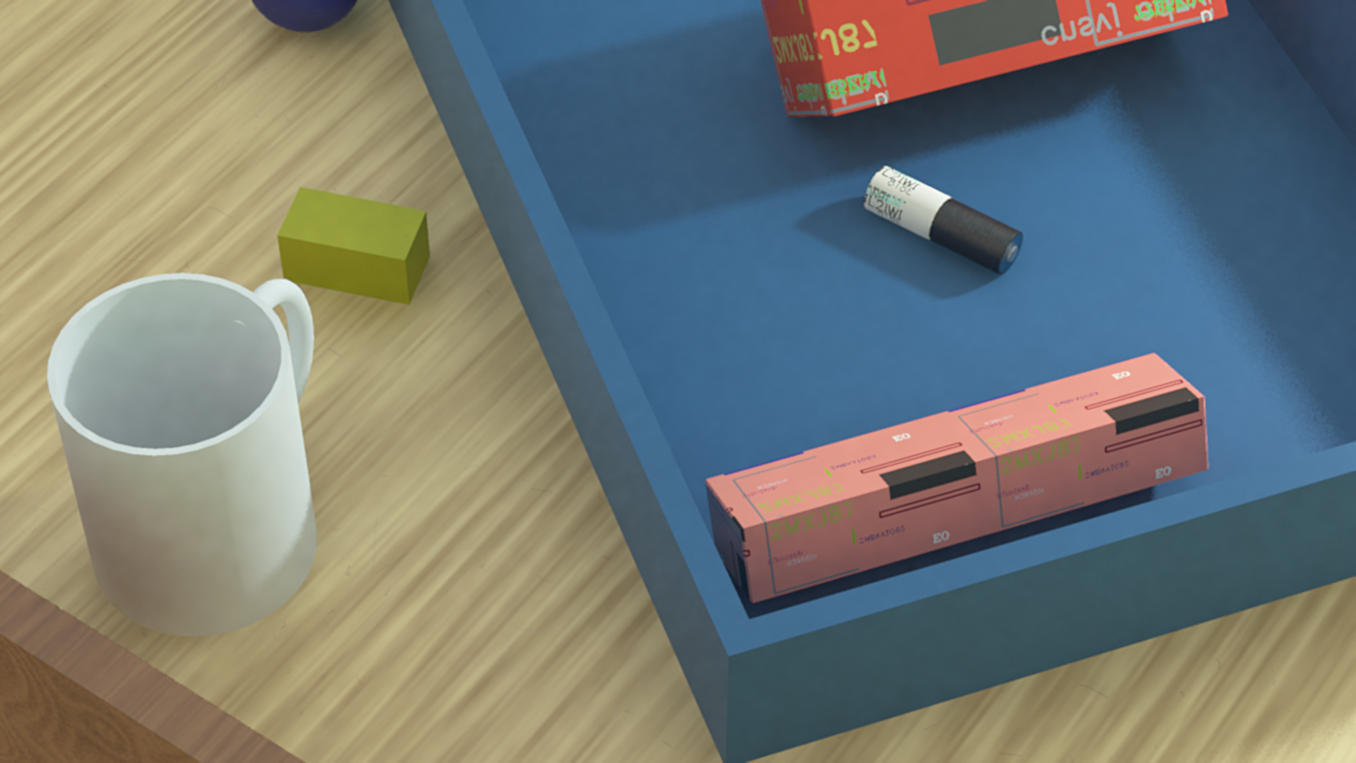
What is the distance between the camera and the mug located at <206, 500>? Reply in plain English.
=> Close to 1.11 m.
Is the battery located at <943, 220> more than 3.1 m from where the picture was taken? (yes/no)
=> No.
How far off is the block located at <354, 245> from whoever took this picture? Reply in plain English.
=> Roughly 1.27 m.
